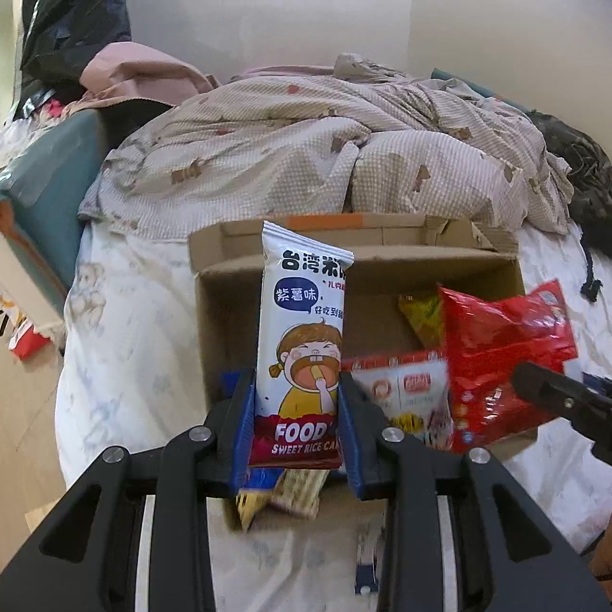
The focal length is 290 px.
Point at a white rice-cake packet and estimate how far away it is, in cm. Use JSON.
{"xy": [303, 347], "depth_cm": 10.7}
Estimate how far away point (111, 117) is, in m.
0.54
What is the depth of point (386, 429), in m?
0.08
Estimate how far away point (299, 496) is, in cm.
17.9
